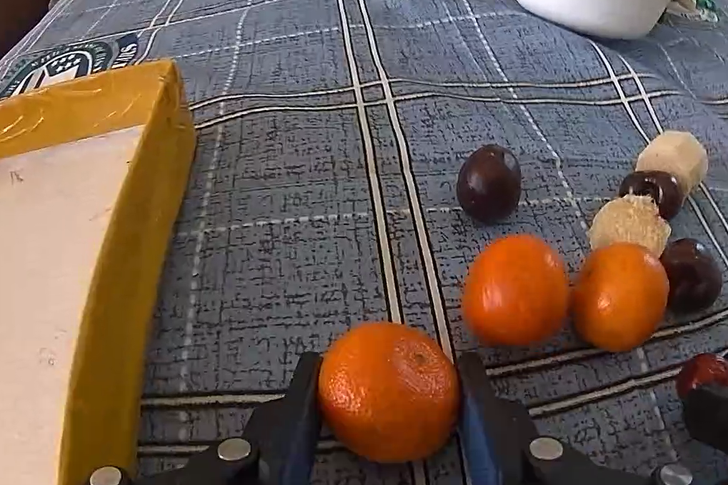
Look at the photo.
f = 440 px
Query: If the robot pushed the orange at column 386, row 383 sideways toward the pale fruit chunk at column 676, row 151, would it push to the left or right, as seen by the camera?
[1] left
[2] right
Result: [2]
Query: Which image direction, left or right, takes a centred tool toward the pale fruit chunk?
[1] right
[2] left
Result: [1]
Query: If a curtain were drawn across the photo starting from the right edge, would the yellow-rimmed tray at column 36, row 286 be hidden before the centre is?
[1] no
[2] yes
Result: [1]
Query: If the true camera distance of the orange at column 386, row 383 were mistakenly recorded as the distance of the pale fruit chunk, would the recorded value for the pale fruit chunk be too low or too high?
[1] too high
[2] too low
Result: [2]
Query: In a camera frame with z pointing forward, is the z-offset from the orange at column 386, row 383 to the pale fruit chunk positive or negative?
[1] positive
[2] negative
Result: [1]
